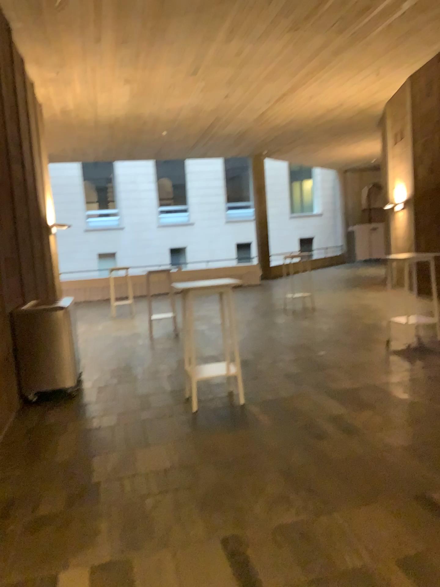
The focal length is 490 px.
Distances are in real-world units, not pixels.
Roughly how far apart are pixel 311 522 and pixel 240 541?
0.41 metres

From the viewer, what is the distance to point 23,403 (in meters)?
5.00

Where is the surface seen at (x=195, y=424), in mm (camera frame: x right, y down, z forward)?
(-211, 1193, 4262)

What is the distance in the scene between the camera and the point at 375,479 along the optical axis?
3.06 metres

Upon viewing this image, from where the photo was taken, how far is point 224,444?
3.78 m

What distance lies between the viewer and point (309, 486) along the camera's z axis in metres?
3.05

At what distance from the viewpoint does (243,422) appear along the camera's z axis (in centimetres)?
423

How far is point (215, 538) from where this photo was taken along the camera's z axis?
101 inches

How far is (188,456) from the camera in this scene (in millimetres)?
3625

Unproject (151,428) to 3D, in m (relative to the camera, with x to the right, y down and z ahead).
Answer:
(-0.58, 1.22, 4.22)

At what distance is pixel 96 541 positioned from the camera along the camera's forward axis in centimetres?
262

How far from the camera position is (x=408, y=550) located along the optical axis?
2.36 m

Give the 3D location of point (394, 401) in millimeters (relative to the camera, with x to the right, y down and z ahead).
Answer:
(1576, 1027, 4406)

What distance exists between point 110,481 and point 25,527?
61 cm
